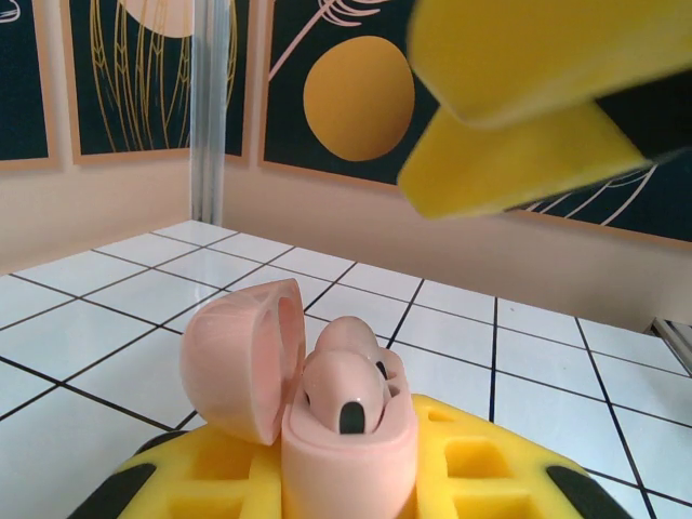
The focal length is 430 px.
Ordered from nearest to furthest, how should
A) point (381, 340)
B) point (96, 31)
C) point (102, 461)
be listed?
1. point (102, 461)
2. point (381, 340)
3. point (96, 31)

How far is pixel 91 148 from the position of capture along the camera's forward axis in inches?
21.51

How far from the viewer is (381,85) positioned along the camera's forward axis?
629mm

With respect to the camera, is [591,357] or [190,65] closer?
[591,357]

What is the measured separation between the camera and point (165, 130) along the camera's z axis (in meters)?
0.663

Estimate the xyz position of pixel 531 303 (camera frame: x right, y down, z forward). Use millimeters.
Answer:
(279, 62, 634)

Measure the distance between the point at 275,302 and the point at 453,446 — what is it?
0.128 ft

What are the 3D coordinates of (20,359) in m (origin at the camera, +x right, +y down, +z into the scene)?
(-0.249, 0.075, 0.326)

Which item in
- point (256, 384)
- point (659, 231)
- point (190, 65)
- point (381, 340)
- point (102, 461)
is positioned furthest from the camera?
point (190, 65)

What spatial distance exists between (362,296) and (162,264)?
0.827 ft

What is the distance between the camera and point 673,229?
552mm

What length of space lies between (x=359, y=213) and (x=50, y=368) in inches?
18.59

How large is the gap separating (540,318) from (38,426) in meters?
0.510

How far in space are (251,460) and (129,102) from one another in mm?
643

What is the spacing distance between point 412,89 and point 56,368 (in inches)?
21.41

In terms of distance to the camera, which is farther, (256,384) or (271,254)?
(271,254)

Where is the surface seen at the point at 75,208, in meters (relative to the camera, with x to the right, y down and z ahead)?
(-0.344, -0.069, 0.543)

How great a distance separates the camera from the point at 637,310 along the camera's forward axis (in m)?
0.591

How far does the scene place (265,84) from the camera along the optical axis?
0.689 metres

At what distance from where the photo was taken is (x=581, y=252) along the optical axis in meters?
0.596

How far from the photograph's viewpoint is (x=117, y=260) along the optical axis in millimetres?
523

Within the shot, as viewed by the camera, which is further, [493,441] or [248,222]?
[248,222]

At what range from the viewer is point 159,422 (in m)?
0.286
